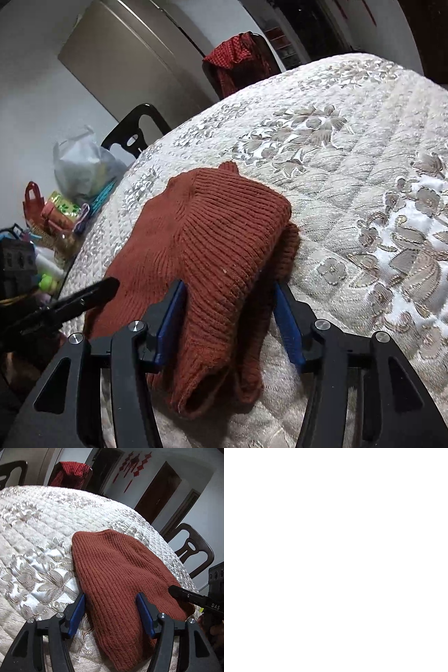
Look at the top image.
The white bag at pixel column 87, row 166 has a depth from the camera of 790 millimetres.
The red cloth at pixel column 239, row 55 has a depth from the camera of 739 millimetres.
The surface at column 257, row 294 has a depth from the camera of 115 millimetres.
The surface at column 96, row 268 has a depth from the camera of 326 millimetres.
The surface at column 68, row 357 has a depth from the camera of 49 millimetres.
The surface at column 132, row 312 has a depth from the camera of 130 millimetres.
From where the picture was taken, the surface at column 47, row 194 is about 765 millimetres away.
